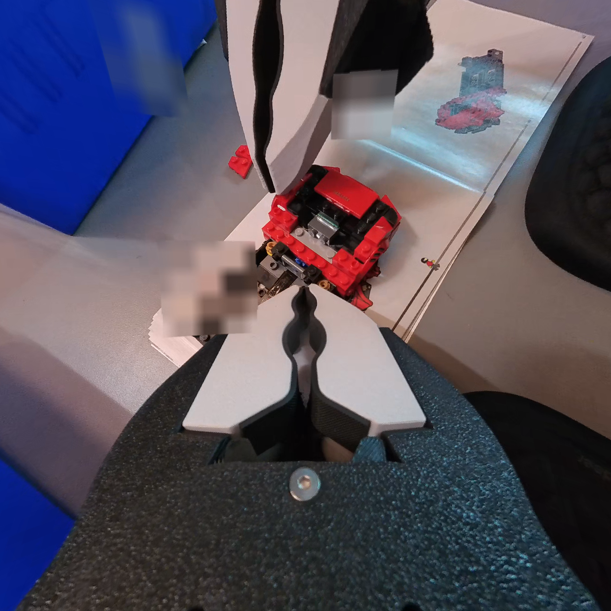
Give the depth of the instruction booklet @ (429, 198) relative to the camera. around 6.6 in
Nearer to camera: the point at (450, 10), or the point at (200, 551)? the point at (200, 551)
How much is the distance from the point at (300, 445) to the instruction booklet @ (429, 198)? around 6.6 in
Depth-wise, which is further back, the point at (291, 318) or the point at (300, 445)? the point at (300, 445)
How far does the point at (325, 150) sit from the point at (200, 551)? around 8.4 in
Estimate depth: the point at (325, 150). around 7.4 in
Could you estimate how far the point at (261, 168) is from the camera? around 5.2 in
